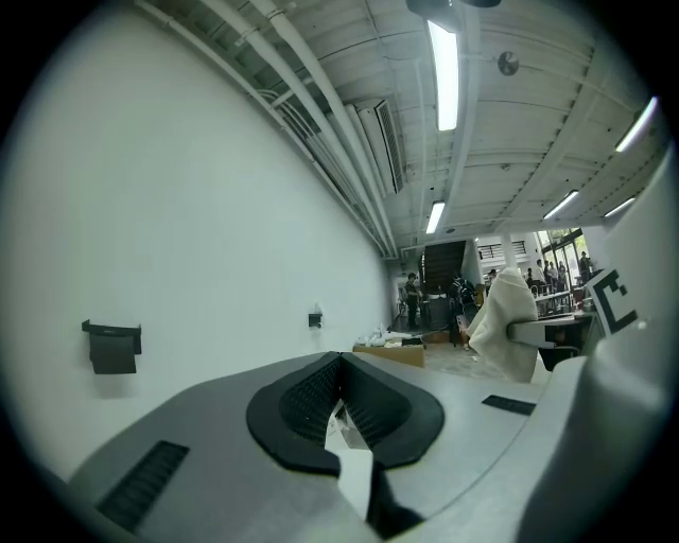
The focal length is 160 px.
range to the spot at pixel (445, 249) (centimeters): 462.6
the spot at pixel (332, 167) depth estimate (centimeters): 167.5
depth at the spot at pixel (353, 250) (centimeters): 249.9
